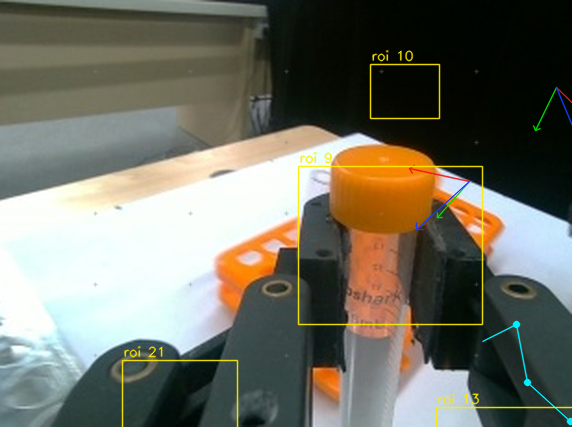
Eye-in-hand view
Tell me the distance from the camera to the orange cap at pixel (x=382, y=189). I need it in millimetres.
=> The orange cap at pixel (x=382, y=189) appears at a camera distance of 83 millimeters.
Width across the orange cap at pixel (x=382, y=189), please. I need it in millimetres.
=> The span of the orange cap at pixel (x=382, y=189) from edge to edge is 23 millimeters.
